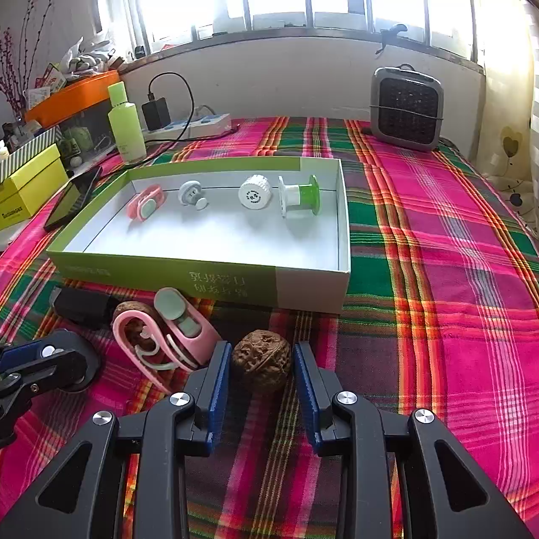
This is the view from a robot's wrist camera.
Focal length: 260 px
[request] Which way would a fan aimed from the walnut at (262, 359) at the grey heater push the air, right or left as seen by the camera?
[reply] right
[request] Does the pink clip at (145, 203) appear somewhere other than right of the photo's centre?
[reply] yes
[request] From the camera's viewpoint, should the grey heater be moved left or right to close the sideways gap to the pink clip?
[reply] left
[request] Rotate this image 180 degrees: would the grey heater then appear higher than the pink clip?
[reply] no
